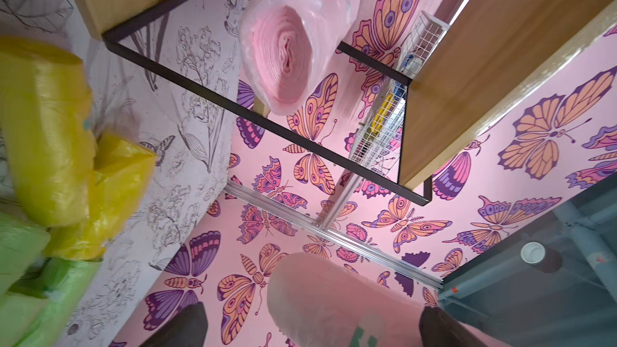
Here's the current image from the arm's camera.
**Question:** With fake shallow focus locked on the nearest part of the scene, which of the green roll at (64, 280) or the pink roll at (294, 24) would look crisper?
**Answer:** the pink roll

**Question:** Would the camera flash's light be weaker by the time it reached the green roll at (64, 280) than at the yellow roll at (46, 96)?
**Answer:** yes

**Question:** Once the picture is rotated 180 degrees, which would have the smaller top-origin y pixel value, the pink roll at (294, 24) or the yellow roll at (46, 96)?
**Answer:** the yellow roll

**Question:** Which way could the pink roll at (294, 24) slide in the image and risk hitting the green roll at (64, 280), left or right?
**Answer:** left

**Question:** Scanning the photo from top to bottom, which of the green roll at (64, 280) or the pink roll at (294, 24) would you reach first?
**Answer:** the pink roll

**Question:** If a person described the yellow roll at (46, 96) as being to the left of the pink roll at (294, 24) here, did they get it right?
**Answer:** yes

